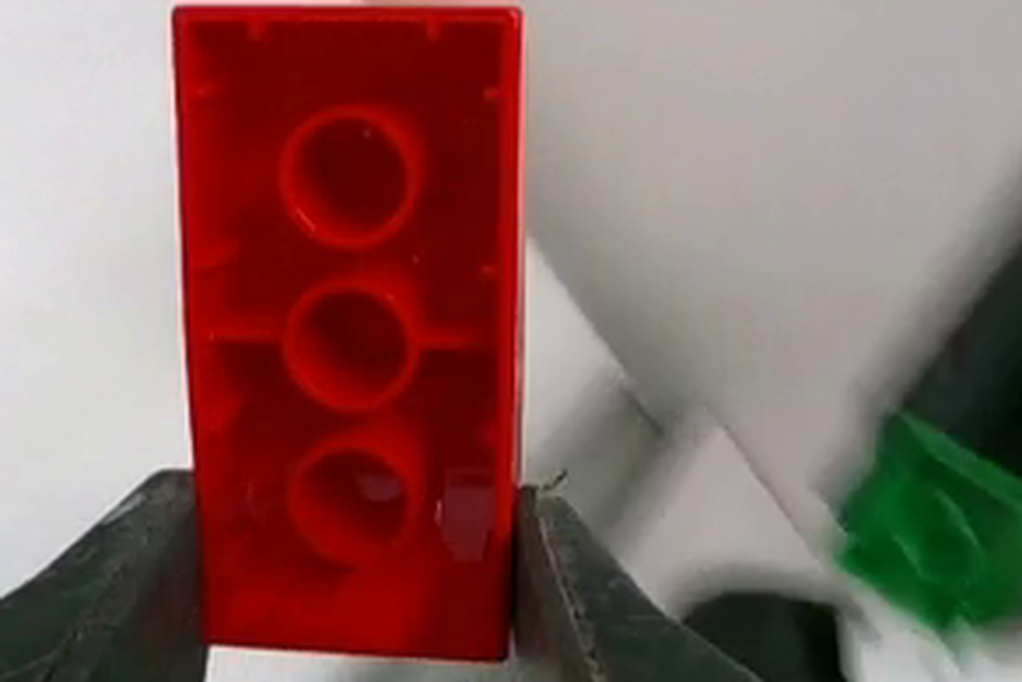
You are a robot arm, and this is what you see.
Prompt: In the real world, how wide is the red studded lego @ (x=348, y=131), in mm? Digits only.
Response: 32

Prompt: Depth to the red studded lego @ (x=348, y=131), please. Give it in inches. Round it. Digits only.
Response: 5

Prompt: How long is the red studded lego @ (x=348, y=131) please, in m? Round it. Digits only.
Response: 0.06

